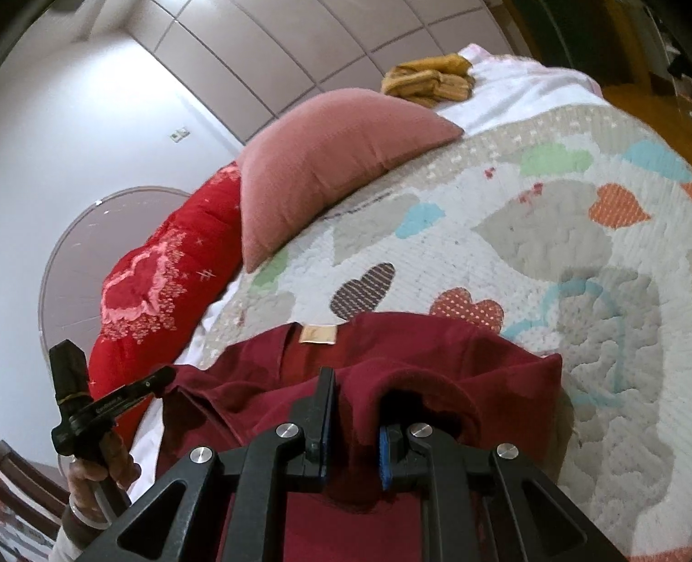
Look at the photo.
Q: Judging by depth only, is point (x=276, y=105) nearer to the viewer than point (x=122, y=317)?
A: no
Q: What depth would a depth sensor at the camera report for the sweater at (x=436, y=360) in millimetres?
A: 174 mm
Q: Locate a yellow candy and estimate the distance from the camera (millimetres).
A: not in this picture
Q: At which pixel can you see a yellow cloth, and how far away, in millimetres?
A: (x=429, y=79), 510 mm
